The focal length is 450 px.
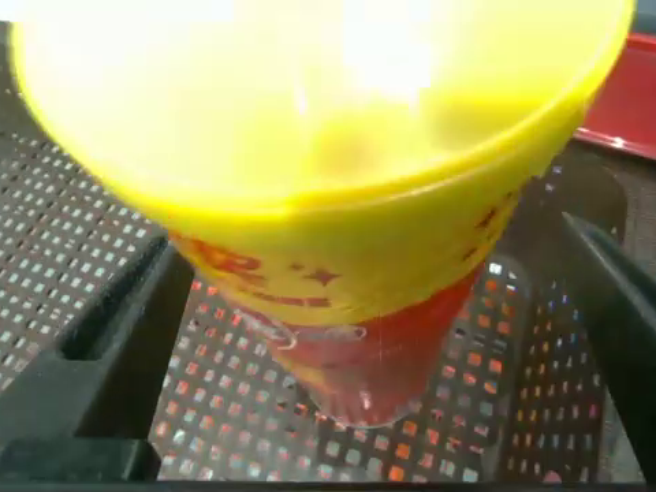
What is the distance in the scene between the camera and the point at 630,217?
179 mm

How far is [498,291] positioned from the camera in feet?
0.806

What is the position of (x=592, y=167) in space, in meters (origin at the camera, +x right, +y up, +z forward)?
(0.119, 0.036, 0.199)

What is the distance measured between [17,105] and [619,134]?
1.221 ft

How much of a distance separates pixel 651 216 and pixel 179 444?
25.2 centimetres

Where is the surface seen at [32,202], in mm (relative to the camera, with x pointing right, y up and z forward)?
(-203, 30, 314)

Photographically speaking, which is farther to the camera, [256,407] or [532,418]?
[256,407]

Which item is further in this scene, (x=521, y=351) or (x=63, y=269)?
(x=63, y=269)

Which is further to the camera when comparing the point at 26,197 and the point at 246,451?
the point at 26,197

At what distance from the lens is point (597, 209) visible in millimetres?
199

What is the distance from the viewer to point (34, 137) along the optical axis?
1.102 ft

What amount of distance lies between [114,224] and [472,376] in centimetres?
24.3

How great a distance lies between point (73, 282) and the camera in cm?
28.8

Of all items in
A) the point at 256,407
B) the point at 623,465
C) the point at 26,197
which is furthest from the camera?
the point at 26,197

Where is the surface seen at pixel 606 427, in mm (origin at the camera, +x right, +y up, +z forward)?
(95, -62, 150)

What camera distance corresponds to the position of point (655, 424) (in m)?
0.082

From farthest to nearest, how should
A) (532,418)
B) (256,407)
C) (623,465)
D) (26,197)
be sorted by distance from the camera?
(26,197)
(256,407)
(532,418)
(623,465)

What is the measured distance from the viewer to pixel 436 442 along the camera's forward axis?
0.730ft

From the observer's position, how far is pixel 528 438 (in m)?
0.194

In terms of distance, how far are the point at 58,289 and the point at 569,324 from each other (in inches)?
11.46

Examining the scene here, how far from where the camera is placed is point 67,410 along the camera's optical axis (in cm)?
7.1

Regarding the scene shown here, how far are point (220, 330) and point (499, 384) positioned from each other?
15.7 centimetres

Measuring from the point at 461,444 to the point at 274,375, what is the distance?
105mm
